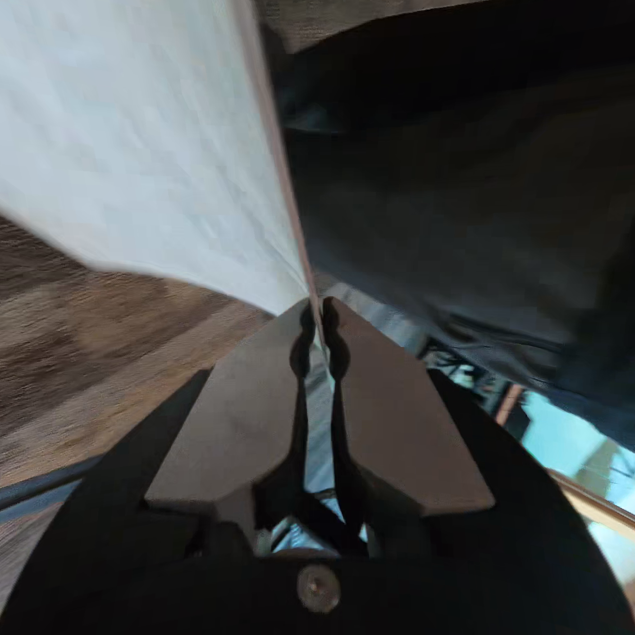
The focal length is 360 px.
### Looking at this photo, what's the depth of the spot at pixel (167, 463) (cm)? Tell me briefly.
It's about 7.0 centimetres away.

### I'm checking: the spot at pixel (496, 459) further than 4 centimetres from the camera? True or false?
true

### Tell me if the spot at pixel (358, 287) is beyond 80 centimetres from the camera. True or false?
false

